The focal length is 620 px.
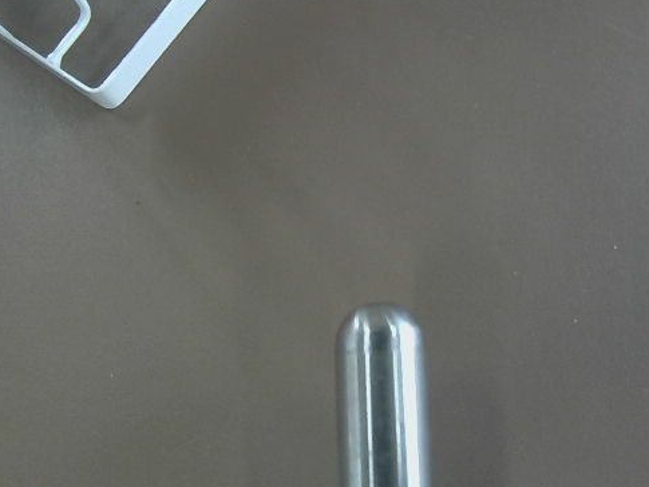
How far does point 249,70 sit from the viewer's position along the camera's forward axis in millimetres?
237

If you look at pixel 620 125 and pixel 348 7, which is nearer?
pixel 620 125

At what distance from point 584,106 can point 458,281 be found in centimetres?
7.9

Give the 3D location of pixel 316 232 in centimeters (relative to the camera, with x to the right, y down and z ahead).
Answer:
(-0.3, -0.4, 21.9)

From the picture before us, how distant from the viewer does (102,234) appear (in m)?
0.229

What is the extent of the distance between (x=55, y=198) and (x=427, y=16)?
0.510 ft

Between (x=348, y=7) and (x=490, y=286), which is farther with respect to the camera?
(x=348, y=7)

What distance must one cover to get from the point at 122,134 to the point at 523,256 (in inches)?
6.04

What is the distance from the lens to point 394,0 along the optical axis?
23.7 cm

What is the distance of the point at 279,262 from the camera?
0.218 metres

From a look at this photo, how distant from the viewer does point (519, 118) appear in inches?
8.65

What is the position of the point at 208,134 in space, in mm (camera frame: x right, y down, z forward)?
(-43, -41, 233)

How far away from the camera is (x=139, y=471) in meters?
0.208

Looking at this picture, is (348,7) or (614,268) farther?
(348,7)

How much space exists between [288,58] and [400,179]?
2.58 inches

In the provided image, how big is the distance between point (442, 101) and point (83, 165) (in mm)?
136

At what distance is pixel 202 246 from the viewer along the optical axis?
0.223 metres

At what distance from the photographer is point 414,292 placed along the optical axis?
21.0 centimetres

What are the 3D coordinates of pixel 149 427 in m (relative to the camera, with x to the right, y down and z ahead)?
(-0.058, 0.061, 0.211)

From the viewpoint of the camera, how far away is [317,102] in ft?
0.757

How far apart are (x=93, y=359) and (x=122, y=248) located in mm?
40
